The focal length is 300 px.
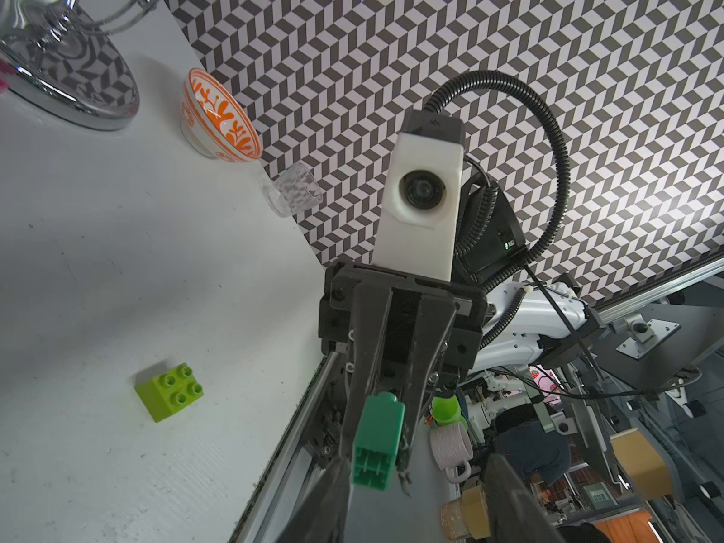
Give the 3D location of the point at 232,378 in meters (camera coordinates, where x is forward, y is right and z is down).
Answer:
(0.348, -0.138, 0.112)

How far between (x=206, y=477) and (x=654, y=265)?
0.878m

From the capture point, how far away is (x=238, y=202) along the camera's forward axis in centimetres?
51.5

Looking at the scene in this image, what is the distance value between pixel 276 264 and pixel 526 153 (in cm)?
52.5

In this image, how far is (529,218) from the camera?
24.71 inches

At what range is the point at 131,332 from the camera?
284 millimetres

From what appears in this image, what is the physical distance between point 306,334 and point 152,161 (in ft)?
0.941

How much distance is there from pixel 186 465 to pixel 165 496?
0.025 metres

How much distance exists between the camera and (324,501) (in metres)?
0.073

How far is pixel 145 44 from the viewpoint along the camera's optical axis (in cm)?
48.3

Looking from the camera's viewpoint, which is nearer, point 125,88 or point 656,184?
point 125,88

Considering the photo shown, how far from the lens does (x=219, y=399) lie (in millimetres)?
323

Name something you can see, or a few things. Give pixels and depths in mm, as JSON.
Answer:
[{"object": "green brick", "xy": [377, 442], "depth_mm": 105}, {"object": "lime brick", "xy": [169, 392], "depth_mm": 265}]

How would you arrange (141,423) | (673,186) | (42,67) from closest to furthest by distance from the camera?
(141,423) → (42,67) → (673,186)

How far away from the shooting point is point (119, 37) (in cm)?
44.1

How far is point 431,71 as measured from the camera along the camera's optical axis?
0.593 m

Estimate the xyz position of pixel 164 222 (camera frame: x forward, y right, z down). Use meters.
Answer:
(0.369, -0.211, -0.048)

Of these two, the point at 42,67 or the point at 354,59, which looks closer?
the point at 42,67
